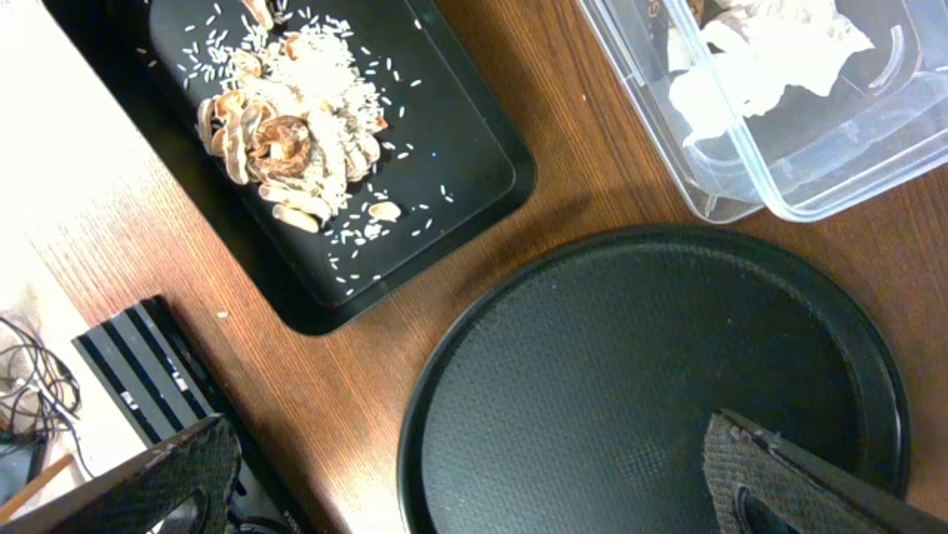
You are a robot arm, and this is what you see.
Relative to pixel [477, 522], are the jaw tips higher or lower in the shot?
Higher

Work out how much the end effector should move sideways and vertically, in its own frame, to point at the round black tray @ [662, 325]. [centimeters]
Right 13.4 cm, down 11.5 cm

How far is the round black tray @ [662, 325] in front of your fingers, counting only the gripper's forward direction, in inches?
8.7 in

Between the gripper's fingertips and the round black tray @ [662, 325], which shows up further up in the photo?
The round black tray @ [662, 325]

